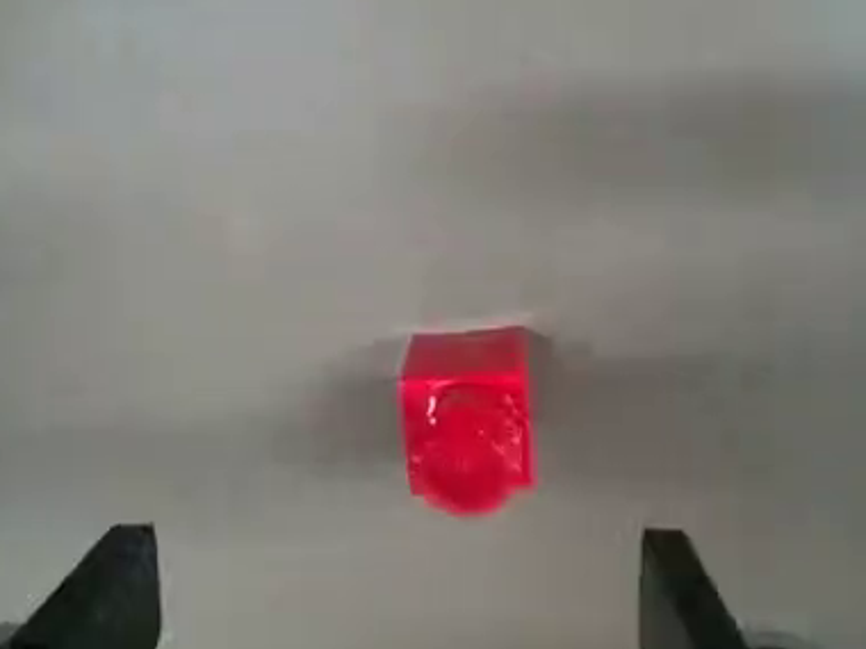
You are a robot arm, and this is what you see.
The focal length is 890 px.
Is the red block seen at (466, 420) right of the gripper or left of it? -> right
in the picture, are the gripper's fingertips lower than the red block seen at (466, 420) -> yes
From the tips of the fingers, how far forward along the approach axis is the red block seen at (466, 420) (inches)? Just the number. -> 2.3
